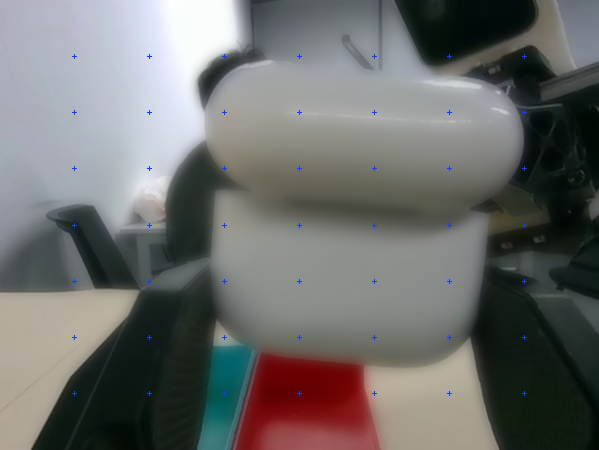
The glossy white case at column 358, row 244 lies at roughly 8 cm from the camera.
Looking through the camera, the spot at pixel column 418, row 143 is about 7 cm away.
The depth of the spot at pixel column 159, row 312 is 7 cm.
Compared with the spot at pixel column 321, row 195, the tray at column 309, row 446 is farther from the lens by 21 cm.
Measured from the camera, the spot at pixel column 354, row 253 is 8 cm away.
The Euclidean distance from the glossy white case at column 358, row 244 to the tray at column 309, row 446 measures 24 cm.
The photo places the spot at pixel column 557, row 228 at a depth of 14 cm.
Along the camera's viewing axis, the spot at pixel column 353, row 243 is 8 cm out.
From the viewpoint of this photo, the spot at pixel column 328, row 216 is 9 cm away.
